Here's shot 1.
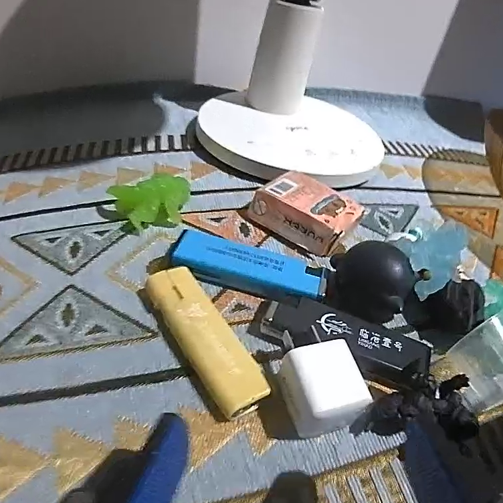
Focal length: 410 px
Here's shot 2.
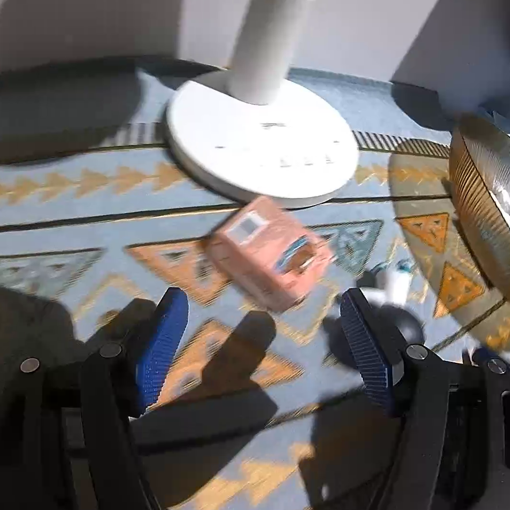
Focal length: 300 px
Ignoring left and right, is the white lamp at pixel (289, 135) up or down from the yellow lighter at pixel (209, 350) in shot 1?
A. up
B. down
A. up
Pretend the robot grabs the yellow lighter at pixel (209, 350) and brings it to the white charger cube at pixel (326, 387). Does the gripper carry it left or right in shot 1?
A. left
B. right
B. right
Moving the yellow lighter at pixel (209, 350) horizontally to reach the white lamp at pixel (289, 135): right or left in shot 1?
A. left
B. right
B. right
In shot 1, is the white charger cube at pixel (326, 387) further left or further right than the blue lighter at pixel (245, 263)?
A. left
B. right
B. right
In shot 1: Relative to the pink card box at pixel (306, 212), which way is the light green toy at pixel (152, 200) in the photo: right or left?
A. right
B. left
B. left
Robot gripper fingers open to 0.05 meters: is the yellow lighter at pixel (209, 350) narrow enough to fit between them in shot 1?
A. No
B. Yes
B. Yes
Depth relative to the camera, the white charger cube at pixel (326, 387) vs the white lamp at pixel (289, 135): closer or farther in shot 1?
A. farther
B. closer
B. closer
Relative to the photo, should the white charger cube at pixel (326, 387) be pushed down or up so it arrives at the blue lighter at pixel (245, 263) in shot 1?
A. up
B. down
A. up
